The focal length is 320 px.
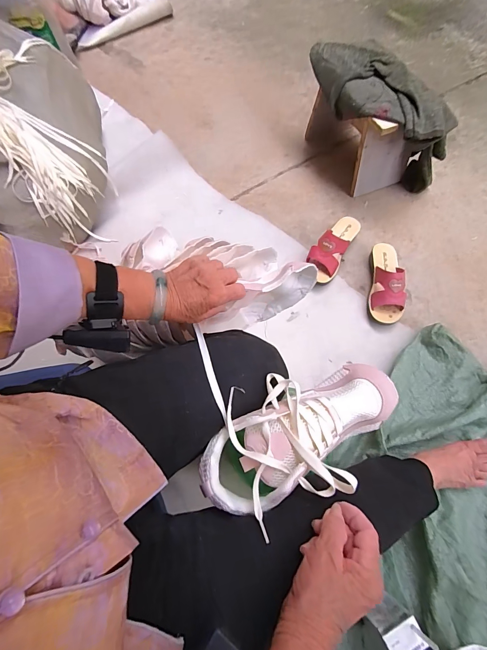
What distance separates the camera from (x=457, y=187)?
0.952 metres

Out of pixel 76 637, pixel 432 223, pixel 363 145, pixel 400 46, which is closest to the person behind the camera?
pixel 76 637

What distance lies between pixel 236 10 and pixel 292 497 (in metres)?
1.861

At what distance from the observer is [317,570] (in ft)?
0.867

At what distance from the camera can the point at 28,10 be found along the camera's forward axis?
1010mm

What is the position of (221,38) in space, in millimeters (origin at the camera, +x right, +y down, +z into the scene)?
(-88, -1165, 1298)

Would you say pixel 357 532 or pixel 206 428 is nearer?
pixel 357 532

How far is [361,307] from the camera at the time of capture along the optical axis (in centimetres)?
81.2

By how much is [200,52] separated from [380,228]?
1051mm

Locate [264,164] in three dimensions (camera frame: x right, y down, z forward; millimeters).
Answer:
(67, -511, 1014)

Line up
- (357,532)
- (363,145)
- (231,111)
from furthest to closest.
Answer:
(231,111) → (363,145) → (357,532)

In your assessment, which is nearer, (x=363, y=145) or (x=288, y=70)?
(x=363, y=145)

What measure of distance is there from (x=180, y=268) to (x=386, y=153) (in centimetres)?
77.5

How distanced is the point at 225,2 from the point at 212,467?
1914mm

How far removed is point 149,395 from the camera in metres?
0.347

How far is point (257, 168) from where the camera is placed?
1003 mm

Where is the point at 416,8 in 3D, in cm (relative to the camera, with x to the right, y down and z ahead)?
(72.9, -133.5, 134.8)

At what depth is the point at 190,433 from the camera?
0.364m

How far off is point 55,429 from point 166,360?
14.4 cm

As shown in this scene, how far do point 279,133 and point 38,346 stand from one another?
3.231 ft

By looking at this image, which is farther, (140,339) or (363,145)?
(363,145)

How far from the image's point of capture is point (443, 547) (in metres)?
0.541

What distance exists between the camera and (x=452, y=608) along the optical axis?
534mm
